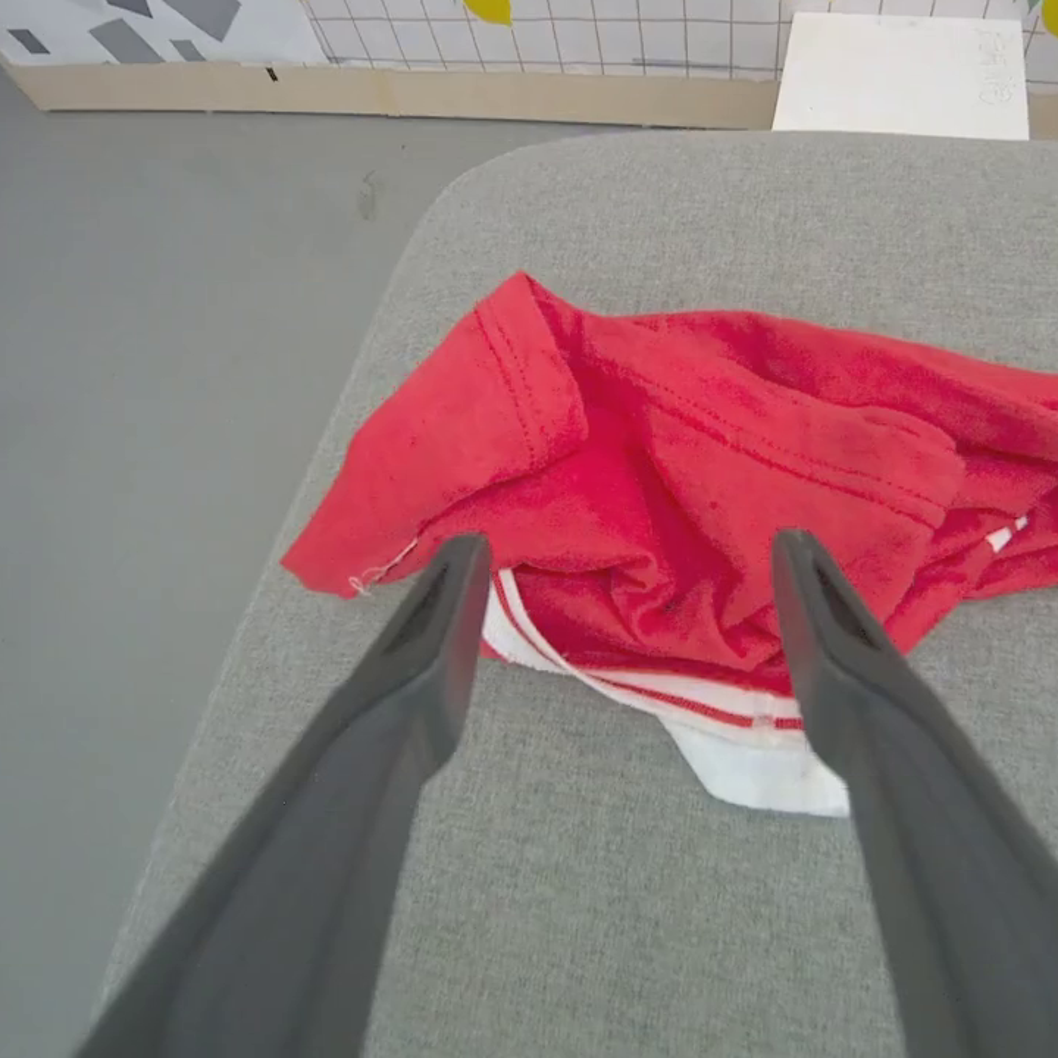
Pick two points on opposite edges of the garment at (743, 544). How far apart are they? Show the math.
True span: about 13.1 cm
Opposite edges: (695, 775), (791, 320)
Span in the image = sqrt((791 - 695)^2 + (775 - 320)^2) = 465 px
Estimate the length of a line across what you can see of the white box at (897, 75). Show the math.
True span: about 21.6 cm
Opposite edges: (784, 72), (1024, 80)
Span in the image = sqrt((1024 - 784)^2 + (80 - 72)^2) = 240 px
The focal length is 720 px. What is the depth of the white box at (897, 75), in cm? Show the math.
Distance from the camera = focal length * true span / span in the image = 720 * 21.6 / 240 = 64.8 cm
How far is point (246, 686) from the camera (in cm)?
25.2
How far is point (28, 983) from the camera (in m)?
0.57
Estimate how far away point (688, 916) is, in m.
0.19
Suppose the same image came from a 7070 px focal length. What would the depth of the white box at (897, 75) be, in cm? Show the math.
Distance from the camera = focal length * true span / span in the image = 7070 * 21.6 / 240 = 636.3 cm
